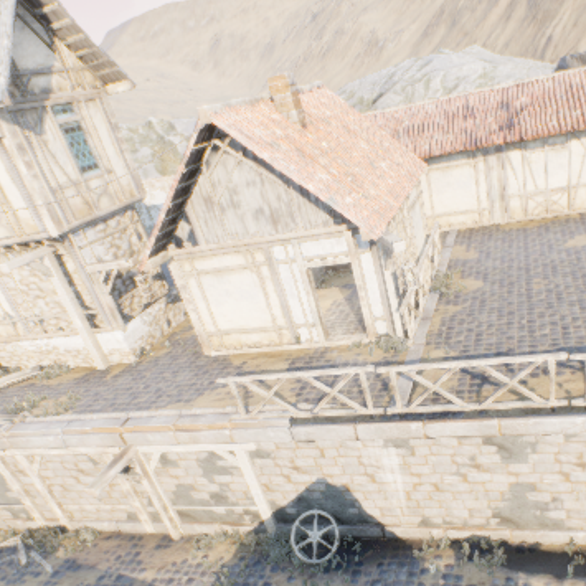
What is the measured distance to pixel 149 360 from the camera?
16.5 m

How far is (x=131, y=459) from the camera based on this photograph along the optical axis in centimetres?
1273

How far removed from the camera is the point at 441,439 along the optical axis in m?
9.84

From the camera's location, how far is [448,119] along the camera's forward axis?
20.7 metres

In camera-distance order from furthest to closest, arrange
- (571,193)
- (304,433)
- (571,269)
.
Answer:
(571,193)
(571,269)
(304,433)

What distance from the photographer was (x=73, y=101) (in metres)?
16.5

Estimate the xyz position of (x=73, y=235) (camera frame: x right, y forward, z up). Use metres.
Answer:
(-5.76, 15.95, 1.39)

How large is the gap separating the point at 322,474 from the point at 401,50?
81.6 m

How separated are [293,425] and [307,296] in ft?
12.5

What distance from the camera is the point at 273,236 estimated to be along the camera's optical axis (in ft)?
43.7

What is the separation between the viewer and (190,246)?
561 inches

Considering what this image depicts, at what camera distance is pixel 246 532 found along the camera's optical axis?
501 inches

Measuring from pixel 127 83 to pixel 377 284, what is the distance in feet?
32.7

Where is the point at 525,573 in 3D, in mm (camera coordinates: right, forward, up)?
(4679, 9343, -5647)

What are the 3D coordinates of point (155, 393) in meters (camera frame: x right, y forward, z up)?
(-3.46, 14.28, -2.71)

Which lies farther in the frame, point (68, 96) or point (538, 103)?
point (538, 103)

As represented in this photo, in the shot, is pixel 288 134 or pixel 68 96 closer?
pixel 288 134

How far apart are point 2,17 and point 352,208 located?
9.10 metres

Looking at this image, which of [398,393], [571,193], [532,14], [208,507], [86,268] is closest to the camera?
[398,393]

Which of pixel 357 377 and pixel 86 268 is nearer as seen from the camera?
pixel 357 377

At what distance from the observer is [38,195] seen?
1497 centimetres

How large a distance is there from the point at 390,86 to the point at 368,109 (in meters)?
2.95

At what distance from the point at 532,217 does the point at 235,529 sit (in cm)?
1528
